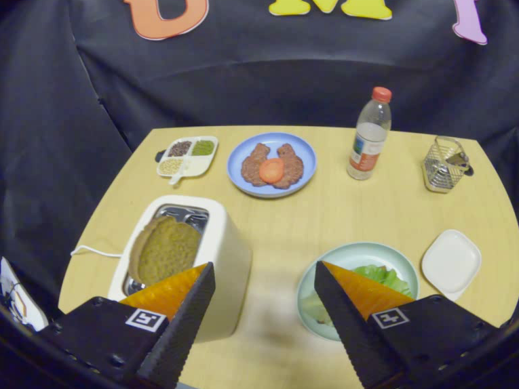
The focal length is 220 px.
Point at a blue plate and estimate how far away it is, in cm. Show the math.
Location: (273, 139)
Edges: (227, 165), (315, 165)
Size in the image = 315 - 227 = 88 px
True size ≈ 20.1 cm
Depth = focal length · true size / size in the image = 220 · 20.1 / 88 = 50.2 cm
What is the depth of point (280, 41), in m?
0.51
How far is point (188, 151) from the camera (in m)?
0.55
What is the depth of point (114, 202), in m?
0.48
